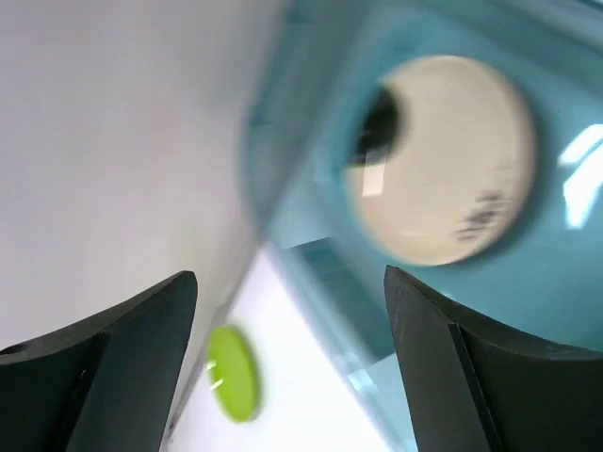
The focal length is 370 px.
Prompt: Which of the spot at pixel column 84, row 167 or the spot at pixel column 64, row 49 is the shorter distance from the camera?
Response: The spot at pixel column 64, row 49

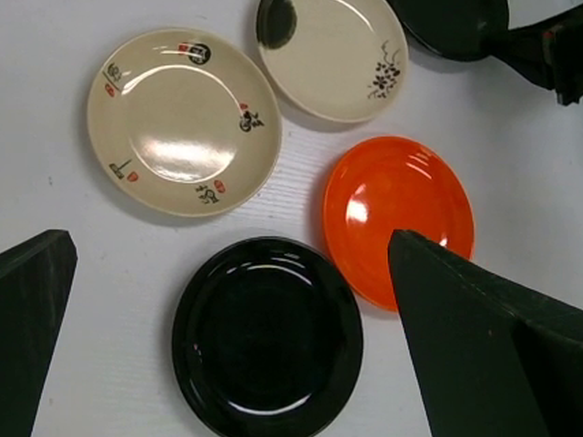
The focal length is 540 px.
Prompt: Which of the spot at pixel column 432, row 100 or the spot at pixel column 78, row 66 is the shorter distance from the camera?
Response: The spot at pixel column 78, row 66

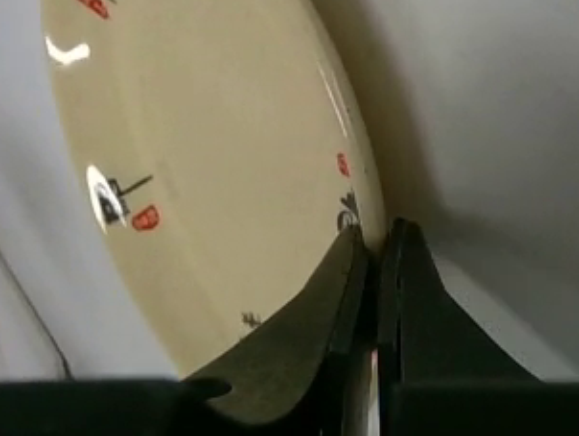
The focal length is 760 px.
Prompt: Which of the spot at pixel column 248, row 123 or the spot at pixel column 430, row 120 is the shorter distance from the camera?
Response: The spot at pixel column 430, row 120

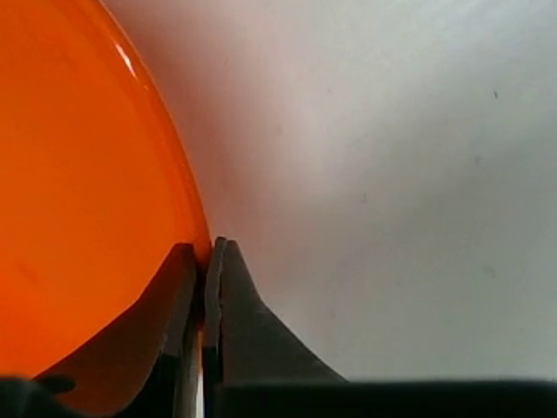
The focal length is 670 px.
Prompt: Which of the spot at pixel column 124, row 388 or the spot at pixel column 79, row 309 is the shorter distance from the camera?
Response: The spot at pixel column 124, row 388

